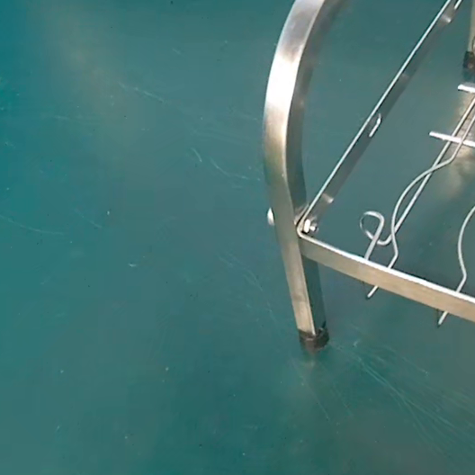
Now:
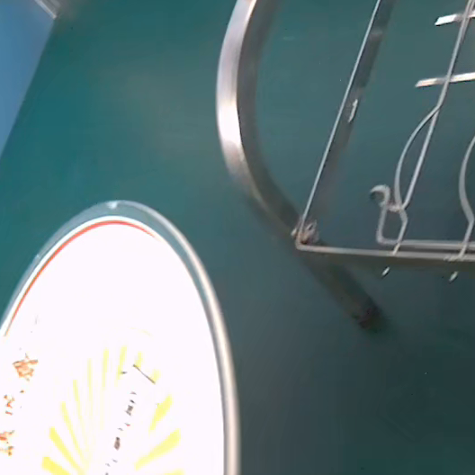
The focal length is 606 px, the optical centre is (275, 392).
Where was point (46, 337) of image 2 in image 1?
moved
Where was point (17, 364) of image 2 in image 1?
moved
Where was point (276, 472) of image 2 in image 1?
[176, 471]
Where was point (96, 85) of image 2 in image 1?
out of view
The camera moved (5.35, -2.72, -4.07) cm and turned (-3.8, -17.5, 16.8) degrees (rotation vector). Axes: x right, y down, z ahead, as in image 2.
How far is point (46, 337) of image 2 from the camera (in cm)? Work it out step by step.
In image 1: it moved, so can't triangulate
Depth by eye ≈ 24.7 cm
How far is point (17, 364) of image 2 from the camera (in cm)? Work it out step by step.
In image 1: it moved, so can't triangulate
Depth by eye ≈ 25.9 cm
